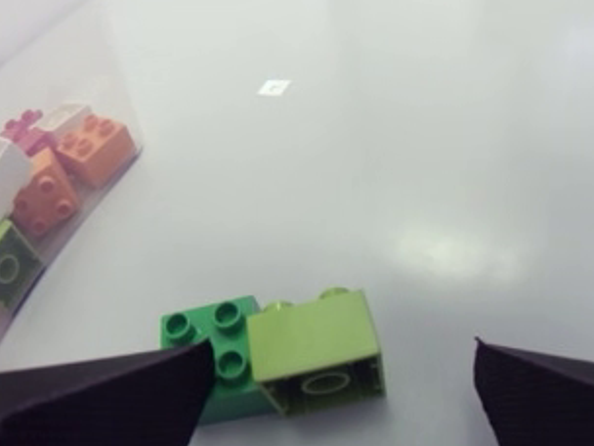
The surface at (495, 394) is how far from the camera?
About 0.088 meters

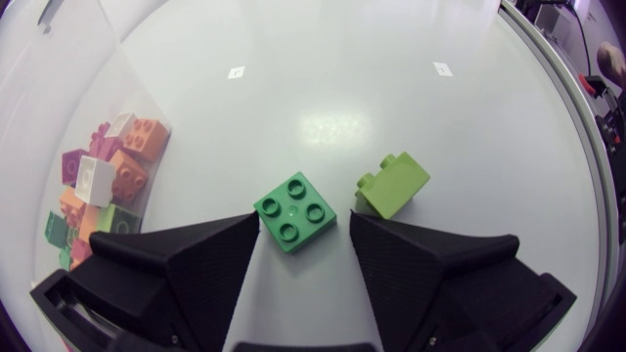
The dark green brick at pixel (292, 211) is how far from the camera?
About 0.105 meters

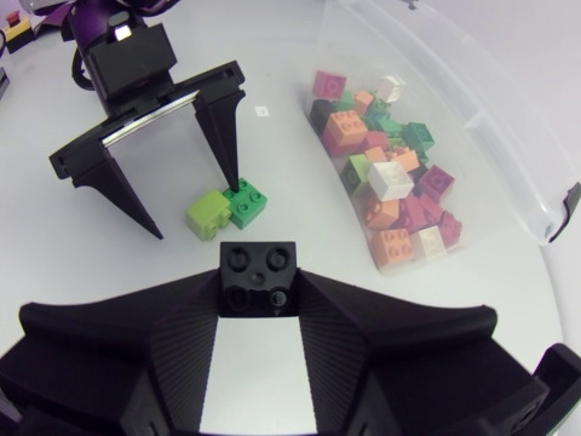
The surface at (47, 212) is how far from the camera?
About 0.191 meters

